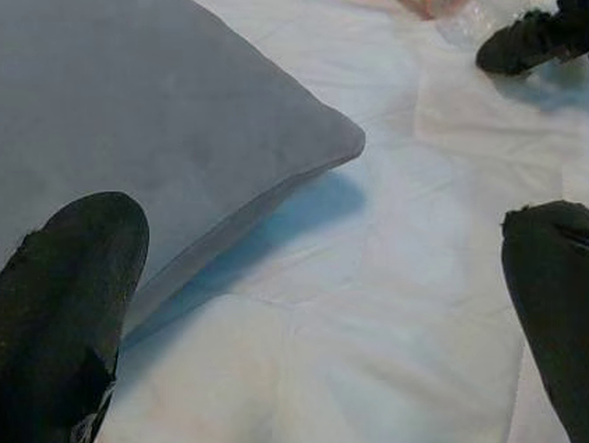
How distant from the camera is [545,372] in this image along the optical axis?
89 millimetres

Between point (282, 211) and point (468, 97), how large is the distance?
156 mm

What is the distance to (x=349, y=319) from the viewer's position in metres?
0.31

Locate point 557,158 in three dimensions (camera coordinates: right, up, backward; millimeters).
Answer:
(165, 40, -359)

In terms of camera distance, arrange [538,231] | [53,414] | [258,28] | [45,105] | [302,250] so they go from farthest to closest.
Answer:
1. [258,28]
2. [302,250]
3. [45,105]
4. [538,231]
5. [53,414]

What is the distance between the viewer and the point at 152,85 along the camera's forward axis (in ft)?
0.84

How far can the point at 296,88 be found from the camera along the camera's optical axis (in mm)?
292

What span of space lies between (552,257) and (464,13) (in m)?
0.35

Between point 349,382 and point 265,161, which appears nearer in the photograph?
point 265,161

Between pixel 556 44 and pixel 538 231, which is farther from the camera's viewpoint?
pixel 556 44

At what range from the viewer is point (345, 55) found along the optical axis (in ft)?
1.36

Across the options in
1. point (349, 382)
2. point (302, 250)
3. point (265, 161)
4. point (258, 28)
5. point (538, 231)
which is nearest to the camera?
point (538, 231)

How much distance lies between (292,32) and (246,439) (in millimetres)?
292

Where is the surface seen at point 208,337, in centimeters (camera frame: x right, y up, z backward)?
(-4.6, -6.2, -30.7)

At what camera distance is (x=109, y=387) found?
8.4 cm

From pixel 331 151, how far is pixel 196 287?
10.9cm

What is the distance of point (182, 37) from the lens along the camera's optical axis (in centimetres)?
27.8

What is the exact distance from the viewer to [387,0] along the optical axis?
0.44 m

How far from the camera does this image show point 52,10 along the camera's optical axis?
0.27 metres

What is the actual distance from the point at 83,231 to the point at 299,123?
208 millimetres

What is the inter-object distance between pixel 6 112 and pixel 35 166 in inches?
1.12

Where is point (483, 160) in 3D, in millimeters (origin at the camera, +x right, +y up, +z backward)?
(119, 39, -360)

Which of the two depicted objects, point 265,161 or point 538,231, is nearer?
point 538,231
